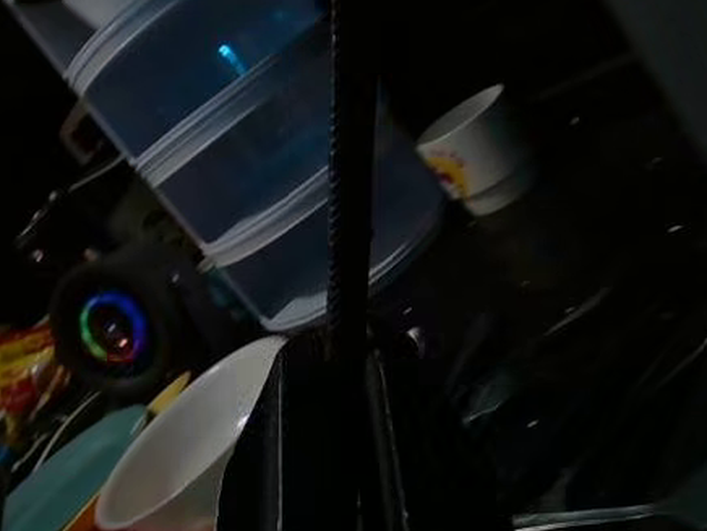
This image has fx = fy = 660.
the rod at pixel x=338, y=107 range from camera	7.5 centimeters
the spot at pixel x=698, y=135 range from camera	38.1 centimeters
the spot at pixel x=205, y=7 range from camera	55.2 centimeters
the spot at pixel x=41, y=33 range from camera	57.0 centimeters
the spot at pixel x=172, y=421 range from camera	44.4 centimeters
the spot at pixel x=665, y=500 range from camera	23.9 centimeters
